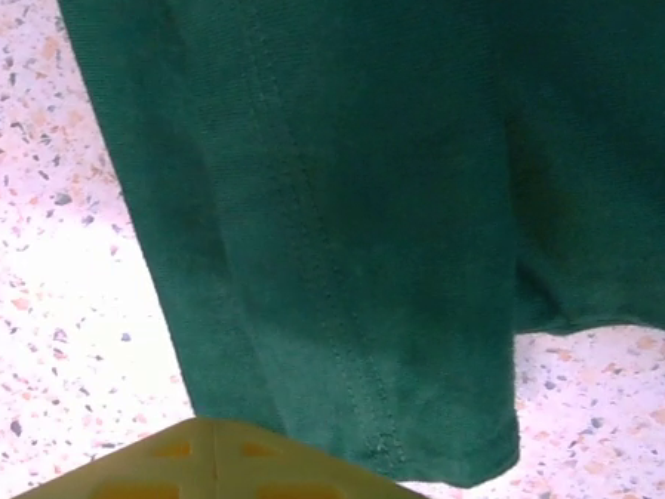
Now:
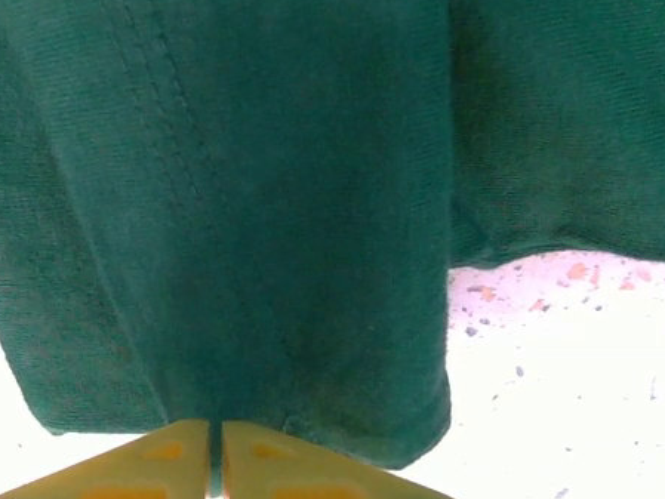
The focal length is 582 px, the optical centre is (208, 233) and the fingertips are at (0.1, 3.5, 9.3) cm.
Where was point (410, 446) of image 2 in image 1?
[476, 469]
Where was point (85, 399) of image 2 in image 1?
[236, 409]
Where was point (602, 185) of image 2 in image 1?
[649, 278]
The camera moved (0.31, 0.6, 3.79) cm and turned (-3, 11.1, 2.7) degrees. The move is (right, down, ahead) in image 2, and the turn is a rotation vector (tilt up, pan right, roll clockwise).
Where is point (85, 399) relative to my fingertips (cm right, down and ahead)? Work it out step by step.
Match in image 1: (236, 409)
Lens distortion: small
Corrected for the turn = (236, 409) rotated by (3, -11.1, -2.7) degrees = (131, 379)
Parallax in x = 131 - 85 = 46 px
Pixels from centre = 131 - 208 = -77 px
Depth = (focal length * move right - pixels from centre * move ahead) / parallax = (582 * 0.31 - (-77) * 3.79) / 46 = (180.42 - (-291.83)) / 46 = 472.25 / 46 = 10.3 cm
Right of the camera = (x - centre x) * depth / focal length = (85 - 208) * 10.3 / 582 = -2.2 cm
Down from the camera = (y - centre y) * depth / focal length = (399 - 233) * 10.3 / 582 = 2.9 cm
Offset = (right, down, depth) - fingertips = (-2.2, 2.9, 10.3) - (0.1, 3.5, 9.3) = (-2.3, -0.6, 1.0) cm
Is that point where the fingertips would close? maybe
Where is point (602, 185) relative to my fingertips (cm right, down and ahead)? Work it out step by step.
Match in image 1: (649, 278)
Lens distortion: small
Corrected for the turn = (649, 278) rotated by (3, -11.1, -2.7) degrees = (493, 228)
Parallax in x = 493 - 602 = -109 px
Pixels from centre = 493 - 208 = 285 px
Depth = (focal length * move right - pixels from centre * move ahead) / parallax = (582 * 0.31 - 285 * 3.79) / (-109) = (180.42 - 1080.15) / (-109) = -899.73 / (-109) = 8.3 cm
Right of the camera = (x - centre x) * depth / focal length = (602 - 208) * 8.3 / 582 = 5.6 cm
Down from the camera = (y - centre y) * depth / focal length = (185 - 233) * 8.3 / 582 = -0.7 cm
Offset = (right, down, depth) - fingertips = (5.6, -0.7, 8.3) - (0.1, 3.5, 9.3) = (5.5, -4.2, -1.0) cm
Is that point where the fingertips would close? no
